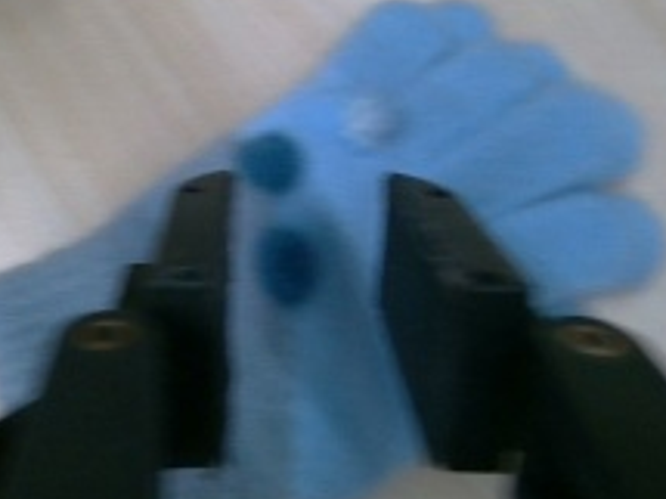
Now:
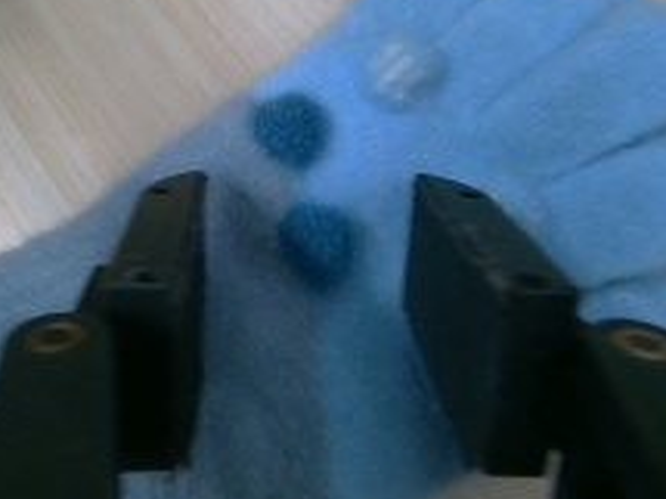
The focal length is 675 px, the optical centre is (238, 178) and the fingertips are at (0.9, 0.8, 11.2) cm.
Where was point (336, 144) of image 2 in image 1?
[311, 178]
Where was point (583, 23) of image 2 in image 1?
[515, 91]
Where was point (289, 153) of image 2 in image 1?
[272, 183]
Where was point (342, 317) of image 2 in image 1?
[307, 333]
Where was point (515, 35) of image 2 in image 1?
[461, 100]
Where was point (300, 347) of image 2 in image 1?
[272, 356]
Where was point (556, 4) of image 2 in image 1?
[494, 73]
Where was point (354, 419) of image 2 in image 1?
[312, 419]
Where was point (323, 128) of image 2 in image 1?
[301, 164]
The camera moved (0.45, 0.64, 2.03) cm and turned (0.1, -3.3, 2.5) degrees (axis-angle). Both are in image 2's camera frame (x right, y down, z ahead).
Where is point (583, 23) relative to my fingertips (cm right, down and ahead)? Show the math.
Same point in image 1: (515, 91)
Lens distortion: small
Corrected for the turn = (515, 91) rotated by (-0.1, 3.3, -2.5) degrees = (557, 77)
Disparity in y = 77 - 23 = 54 px
Pixels from centre = 77 - 178 = -101 px
Depth = (focal length * move down - pixels from centre * move ahead) / disparity = (675 * 0.64 - (-101) * 2.03) / 54 = (432 - (-205.03)) / 54 = 637.03 / 54 = 11.8 cm
Right of the camera = (x - centre x) * depth / focal length = (583 - 238) * 11.8 / 675 = 6.0 cm
Down from the camera = (y - centre y) * depth / focal length = (23 - 178) * 11.8 / 675 = -2.7 cm
From the fingertips = (right, down, depth) - fingertips = (6.0, -2.7, 11.8) - (0.9, 0.8, 11.2) = (5.1, -3.5, 0.6) cm
Between the fingers? no
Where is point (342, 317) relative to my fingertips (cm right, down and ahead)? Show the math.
Same point in image 1: (307, 333)
Lens distortion: small
Corrected for the turn = (307, 333) rotated by (-0.1, 3.3, -2.5) degrees = (353, 331)
Disparity in y = 331 - 317 = 14 px
Pixels from centre = 331 - 178 = 153 px
Depth = (focal length * move down - pixels from centre * move ahead) / disparity = (675 * 0.64 - 153 * 2.03) / 14 = (432 - 310.59) / 14 = 121.41 / 14 = 8.7 cm
Right of the camera = (x - centre x) * depth / focal length = (342 - 238) * 8.7 / 675 = 1.3 cm
Down from the camera = (y - centre y) * depth / focal length = (317 - 178) * 8.7 / 675 = 1.8 cm
From the fingertips = (right, down, depth) - fingertips = (1.3, 1.8, 8.7) - (0.9, 0.8, 11.2) = (0.4, 1.0, -2.5) cm
Between the fingers? maybe
